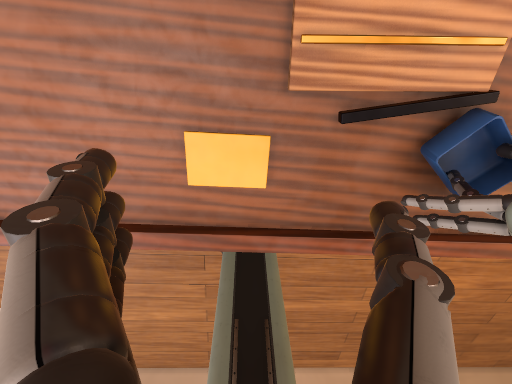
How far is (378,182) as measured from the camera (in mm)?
423

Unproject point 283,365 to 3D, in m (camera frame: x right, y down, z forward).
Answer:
(0.072, 0.457, 0.651)

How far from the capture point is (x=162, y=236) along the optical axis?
432 mm

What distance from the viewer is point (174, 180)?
1.341 ft

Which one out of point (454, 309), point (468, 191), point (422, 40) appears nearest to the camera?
point (422, 40)

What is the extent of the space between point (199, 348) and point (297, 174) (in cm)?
210.8

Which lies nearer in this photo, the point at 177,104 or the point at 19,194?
the point at 177,104

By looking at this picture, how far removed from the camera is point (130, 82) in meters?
0.336

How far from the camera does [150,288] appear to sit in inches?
64.63

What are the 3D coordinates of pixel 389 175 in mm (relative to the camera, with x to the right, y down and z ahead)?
(225, -28, 417)

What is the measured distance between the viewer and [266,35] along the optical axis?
31.5 cm

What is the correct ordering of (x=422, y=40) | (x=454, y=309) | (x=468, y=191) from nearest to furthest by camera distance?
(x=422, y=40)
(x=468, y=191)
(x=454, y=309)

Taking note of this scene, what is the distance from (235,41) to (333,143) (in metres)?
0.201

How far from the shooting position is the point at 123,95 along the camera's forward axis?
34.3 centimetres

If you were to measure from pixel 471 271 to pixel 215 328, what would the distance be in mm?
1827

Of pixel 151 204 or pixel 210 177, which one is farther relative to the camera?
pixel 151 204

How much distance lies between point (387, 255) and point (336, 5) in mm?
314

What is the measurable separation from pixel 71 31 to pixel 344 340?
2399mm

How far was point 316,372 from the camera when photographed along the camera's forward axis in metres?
2.155

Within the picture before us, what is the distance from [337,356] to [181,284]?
4.962 feet

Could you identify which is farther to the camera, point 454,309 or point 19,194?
point 454,309

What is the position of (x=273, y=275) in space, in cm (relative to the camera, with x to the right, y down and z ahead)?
(6.5, 31.1, 91.9)

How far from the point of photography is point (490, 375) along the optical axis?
7.298 ft
